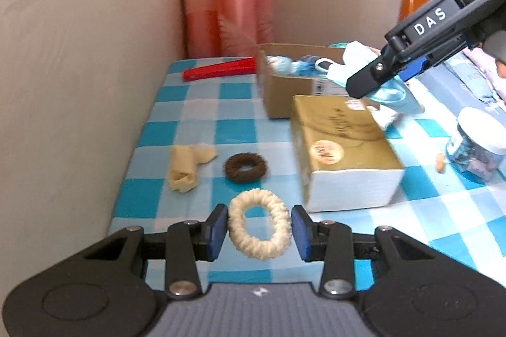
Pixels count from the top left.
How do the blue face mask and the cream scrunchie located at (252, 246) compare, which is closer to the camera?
cream scrunchie
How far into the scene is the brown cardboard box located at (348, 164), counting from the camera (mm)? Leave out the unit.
226
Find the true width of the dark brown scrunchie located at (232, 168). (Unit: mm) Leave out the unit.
46
